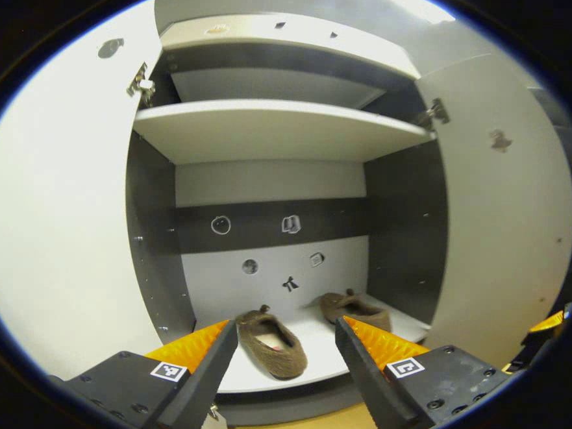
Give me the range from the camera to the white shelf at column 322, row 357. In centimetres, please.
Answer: 30 cm
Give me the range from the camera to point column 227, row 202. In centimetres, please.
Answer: 49 cm
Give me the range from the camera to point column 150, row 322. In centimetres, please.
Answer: 18 cm
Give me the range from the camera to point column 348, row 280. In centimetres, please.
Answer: 57 cm
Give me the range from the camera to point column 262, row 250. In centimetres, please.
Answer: 51 cm
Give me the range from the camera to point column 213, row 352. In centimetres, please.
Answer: 9 cm
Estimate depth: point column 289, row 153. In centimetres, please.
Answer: 47 cm
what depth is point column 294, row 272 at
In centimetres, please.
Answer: 53 cm
